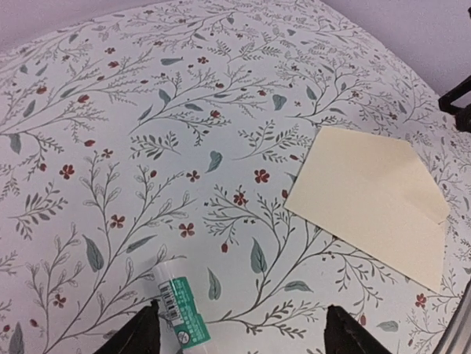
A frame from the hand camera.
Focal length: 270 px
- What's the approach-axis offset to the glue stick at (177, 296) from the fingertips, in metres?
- 0.063 metres
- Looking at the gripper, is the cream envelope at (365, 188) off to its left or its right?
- right
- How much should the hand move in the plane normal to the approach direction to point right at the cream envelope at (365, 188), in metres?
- 0.144 metres to the right, then 0.041 metres down
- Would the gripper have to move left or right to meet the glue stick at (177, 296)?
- left
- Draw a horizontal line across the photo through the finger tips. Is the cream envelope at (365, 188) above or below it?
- above
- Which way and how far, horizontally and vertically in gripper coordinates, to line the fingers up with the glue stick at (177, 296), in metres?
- 0.047 metres to the left, then 0.060 metres down
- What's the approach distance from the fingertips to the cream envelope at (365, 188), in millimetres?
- 200 millimetres
